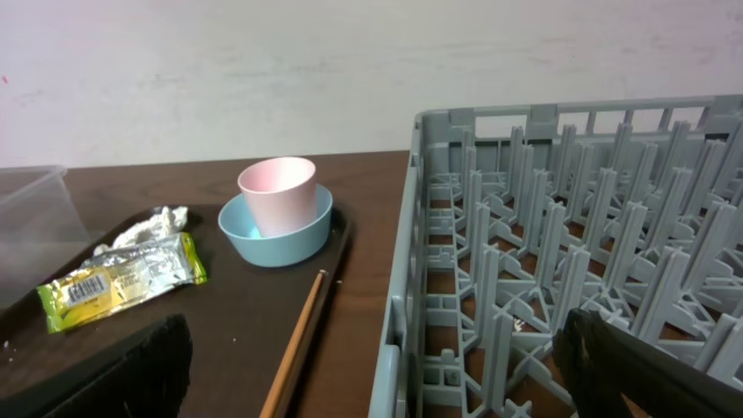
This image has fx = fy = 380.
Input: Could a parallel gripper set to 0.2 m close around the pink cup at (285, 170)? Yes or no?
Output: yes
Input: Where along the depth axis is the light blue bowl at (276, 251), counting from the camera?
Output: 0.360 m
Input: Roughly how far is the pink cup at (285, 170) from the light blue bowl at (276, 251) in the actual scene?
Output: 0.086 m
